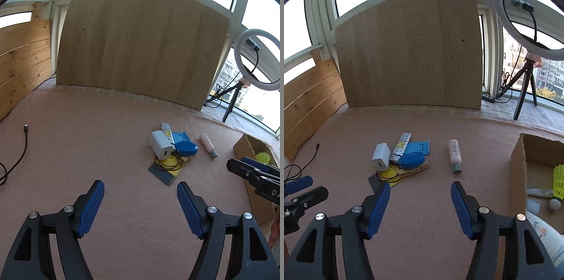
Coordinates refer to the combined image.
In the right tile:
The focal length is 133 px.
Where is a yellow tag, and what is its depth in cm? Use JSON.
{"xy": [389, 173], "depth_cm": 25.2}
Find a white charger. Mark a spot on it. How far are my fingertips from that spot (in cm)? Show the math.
Where the fingertips would meet: at (421, 185), depth ≈ 12.9 cm
White charger: at (381, 156), depth ≈ 23.8 cm
Forward = object depth - fingertip depth = 23.8 - 12.9 = 10.9 cm
Right of the fingertips ≈ -7.2 cm
Down from the fingertips ≈ -2.3 cm
Straight-line distance = sqrt(forward^2 + right^2 + down^2) = sqrt(10.9^2 + (-7.2)^2 + (-2.3)^2) = 13.3 cm
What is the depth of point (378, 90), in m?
0.443
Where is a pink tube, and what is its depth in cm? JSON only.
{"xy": [454, 155], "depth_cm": 23.9}
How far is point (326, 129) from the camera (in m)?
0.452
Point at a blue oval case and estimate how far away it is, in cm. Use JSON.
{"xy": [411, 160], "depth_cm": 23.8}
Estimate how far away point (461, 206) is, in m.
0.082
